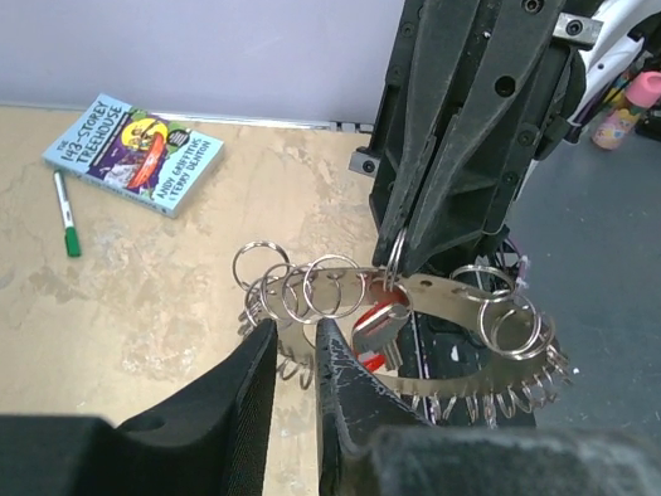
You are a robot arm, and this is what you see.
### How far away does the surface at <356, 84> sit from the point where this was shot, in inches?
The depth is 29.4 inches.

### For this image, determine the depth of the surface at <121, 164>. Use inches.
Close to 24.9 inches.

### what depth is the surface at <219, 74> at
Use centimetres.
Close to 72.3 centimetres.

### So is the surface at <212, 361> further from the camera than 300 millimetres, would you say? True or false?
true

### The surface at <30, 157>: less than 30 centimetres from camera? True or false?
false

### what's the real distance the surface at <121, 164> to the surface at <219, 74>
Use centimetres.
20.4 centimetres or so.

